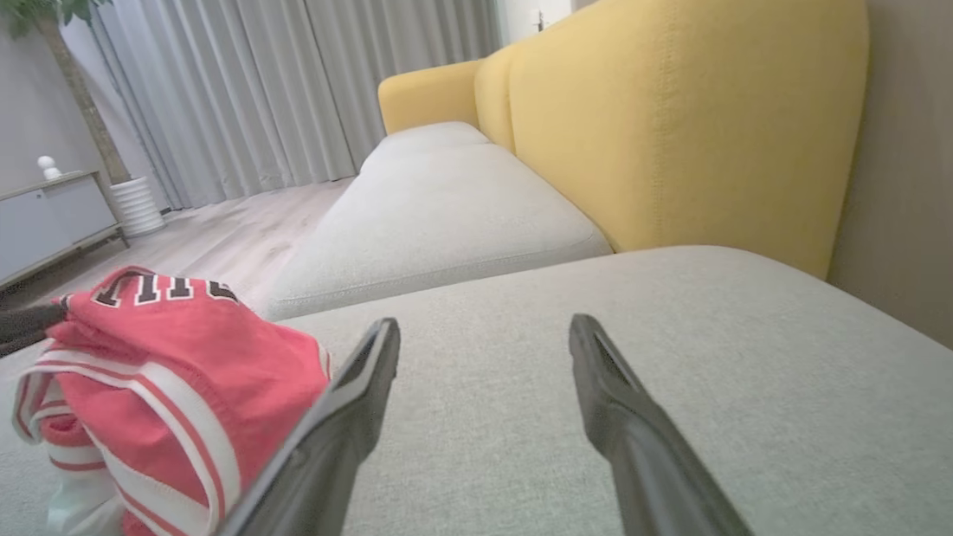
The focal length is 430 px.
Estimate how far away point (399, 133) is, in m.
2.51
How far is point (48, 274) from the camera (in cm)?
240.5
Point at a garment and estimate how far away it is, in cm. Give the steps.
Pixel: (175, 365)
Edges: (75, 535), (224, 285)
Span in the image = √((224 − 75)² + (535 − 285)²) = 291 px
True span ≈ 15.0 cm
Depth = focal length × true span / span in the image = 430 × 15.0 / 291 = 22.2 cm
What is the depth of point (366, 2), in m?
3.13
